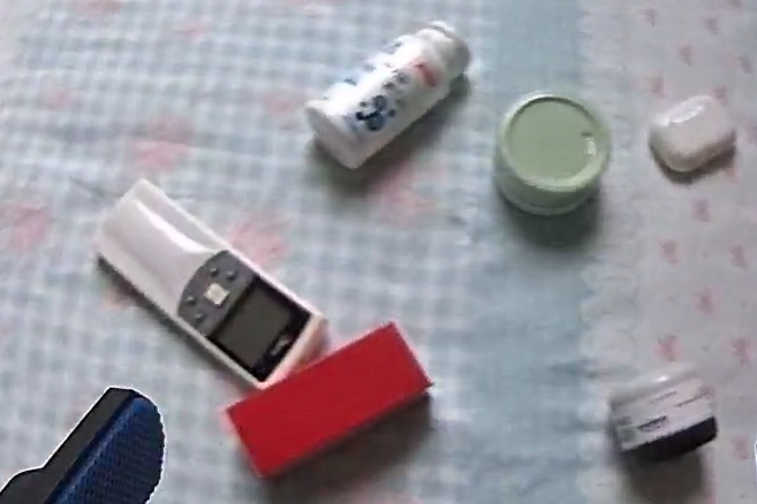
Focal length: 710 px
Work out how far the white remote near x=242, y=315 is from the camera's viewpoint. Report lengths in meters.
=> Roughly 0.387 m from the viewpoint.
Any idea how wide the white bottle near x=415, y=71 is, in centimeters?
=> 4.7 cm, roughly.
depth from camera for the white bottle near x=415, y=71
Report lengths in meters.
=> That's 0.432 m.
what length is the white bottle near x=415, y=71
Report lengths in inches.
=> 4.5 in, roughly.
